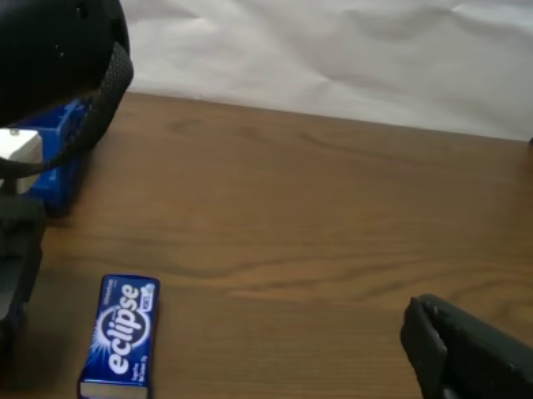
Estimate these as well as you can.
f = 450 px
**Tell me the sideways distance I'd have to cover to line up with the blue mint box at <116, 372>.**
left by 4.6 cm

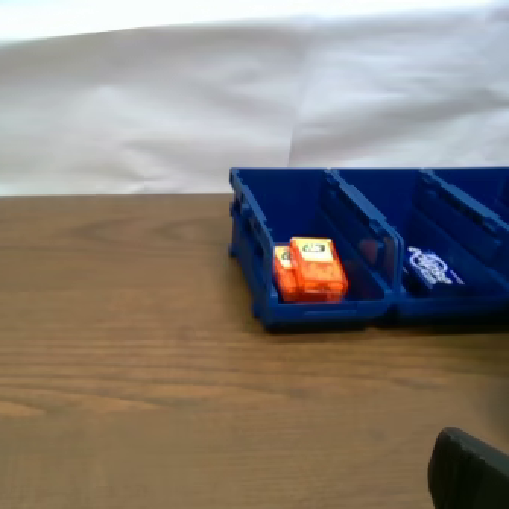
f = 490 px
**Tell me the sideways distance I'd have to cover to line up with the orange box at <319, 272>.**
right by 8.9 cm

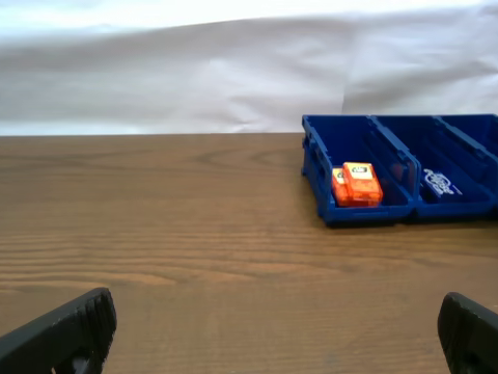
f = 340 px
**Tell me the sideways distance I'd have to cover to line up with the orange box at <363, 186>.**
right by 8.9 cm

